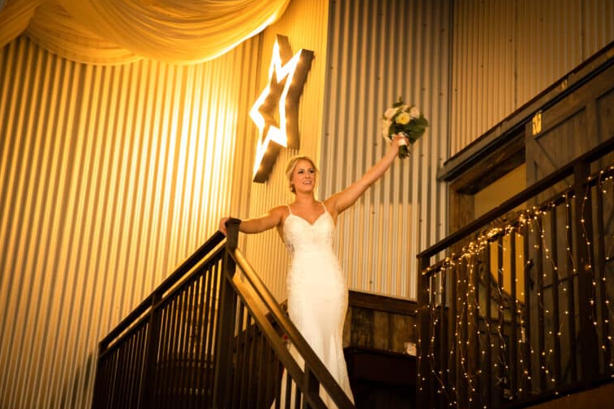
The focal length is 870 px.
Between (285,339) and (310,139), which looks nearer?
(285,339)

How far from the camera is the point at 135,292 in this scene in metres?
9.83

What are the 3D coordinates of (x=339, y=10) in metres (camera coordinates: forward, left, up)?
(8.73, -0.33, 1.94)

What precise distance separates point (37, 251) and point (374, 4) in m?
4.49

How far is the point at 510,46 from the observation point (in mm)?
7943

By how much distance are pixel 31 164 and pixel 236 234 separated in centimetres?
527

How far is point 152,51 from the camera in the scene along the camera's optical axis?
30.9 ft

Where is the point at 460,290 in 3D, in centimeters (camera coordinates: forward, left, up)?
(647, -114, -64)

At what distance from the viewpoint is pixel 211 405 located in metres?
4.96

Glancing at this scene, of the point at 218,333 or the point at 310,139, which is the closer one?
the point at 218,333

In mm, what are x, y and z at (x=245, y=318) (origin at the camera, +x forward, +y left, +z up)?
(9216, 655, -1210)

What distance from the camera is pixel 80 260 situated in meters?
9.70

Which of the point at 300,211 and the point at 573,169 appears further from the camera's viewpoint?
the point at 300,211

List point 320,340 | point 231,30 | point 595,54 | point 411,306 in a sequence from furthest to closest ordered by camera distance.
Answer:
1. point 231,30
2. point 411,306
3. point 595,54
4. point 320,340

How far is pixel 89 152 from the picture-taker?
33.2ft

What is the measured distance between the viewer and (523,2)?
7877 mm

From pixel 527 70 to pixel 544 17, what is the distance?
18.3 inches

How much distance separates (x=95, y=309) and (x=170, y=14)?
3316mm

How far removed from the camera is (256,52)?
10946mm

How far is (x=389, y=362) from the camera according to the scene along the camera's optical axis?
6.72m

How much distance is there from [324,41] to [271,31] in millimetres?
2114

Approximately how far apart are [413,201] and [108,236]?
3625mm

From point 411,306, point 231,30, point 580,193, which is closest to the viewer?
point 580,193
